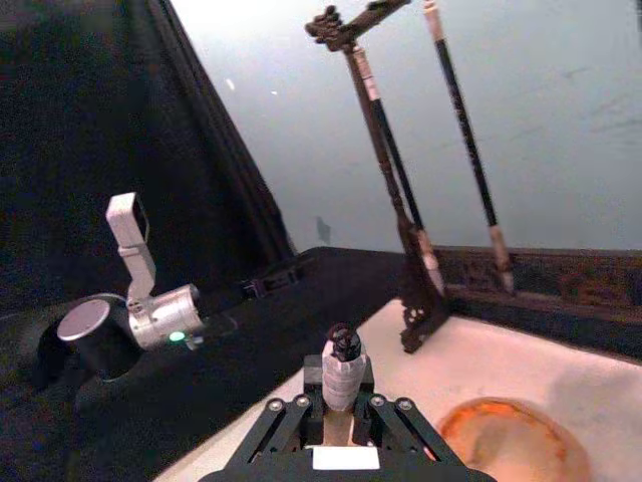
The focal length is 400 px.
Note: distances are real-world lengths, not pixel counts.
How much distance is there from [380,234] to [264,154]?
0.406 metres

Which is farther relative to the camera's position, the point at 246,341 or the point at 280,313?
the point at 280,313

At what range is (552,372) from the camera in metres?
0.339

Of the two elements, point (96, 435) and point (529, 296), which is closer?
point (529, 296)

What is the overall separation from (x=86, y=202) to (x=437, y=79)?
2.547 feet

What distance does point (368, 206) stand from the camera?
75.8 centimetres

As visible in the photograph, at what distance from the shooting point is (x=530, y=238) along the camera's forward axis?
1.661 ft

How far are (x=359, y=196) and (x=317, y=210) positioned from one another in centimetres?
18.1

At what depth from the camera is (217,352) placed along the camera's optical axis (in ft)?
2.153

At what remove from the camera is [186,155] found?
1003mm

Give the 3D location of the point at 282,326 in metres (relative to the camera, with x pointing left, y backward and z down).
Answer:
(0.059, -0.648, 0.140)

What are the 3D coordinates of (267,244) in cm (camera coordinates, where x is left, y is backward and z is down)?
(14.2, -109.6, 0.9)

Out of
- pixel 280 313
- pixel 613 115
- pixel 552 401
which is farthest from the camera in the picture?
pixel 280 313

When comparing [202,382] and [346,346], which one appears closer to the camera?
[346,346]

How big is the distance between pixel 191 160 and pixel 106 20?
0.365 meters

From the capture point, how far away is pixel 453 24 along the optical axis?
451 mm

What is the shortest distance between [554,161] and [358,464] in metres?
0.447

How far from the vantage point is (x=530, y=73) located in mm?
412

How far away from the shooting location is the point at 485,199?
0.326m

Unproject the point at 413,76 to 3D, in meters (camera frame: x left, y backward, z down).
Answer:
(-0.128, -0.529, -0.221)

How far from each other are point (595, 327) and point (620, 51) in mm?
248

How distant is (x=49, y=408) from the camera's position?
0.816 meters

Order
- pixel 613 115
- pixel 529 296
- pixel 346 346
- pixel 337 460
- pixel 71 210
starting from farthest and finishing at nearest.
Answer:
pixel 71 210 → pixel 613 115 → pixel 529 296 → pixel 346 346 → pixel 337 460
